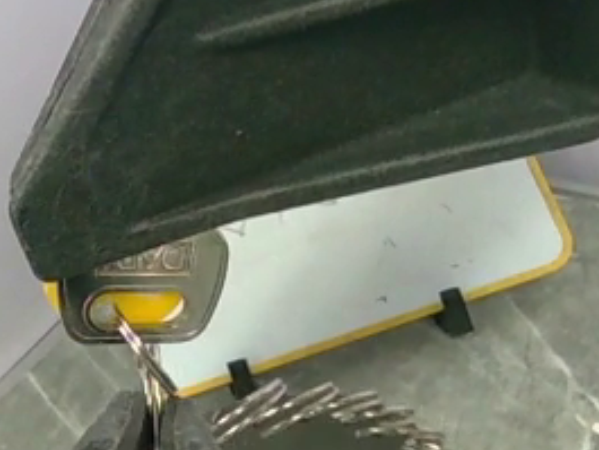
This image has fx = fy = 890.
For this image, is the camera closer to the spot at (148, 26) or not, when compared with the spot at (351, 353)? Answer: Yes
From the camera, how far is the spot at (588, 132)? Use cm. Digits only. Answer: 11.9
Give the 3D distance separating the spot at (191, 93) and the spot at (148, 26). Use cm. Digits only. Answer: 1.0
